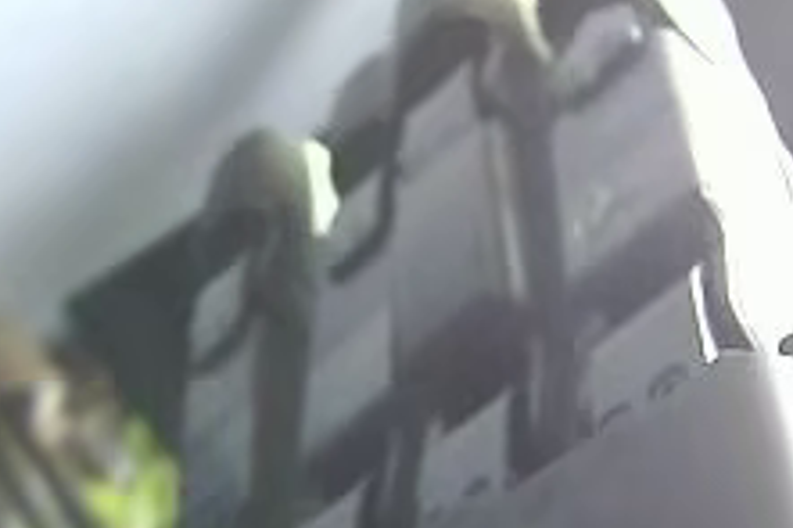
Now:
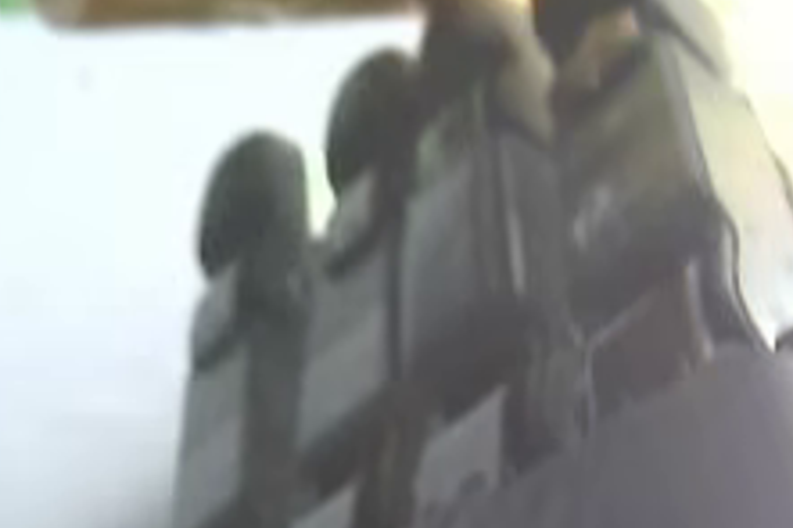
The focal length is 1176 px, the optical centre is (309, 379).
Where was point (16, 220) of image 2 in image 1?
out of view
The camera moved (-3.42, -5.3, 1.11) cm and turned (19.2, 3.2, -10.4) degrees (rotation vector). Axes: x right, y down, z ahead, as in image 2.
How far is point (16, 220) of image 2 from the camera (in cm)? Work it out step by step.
Same point in image 1: out of view, so can't triangulate
Depth by eye ≈ 31.6 cm
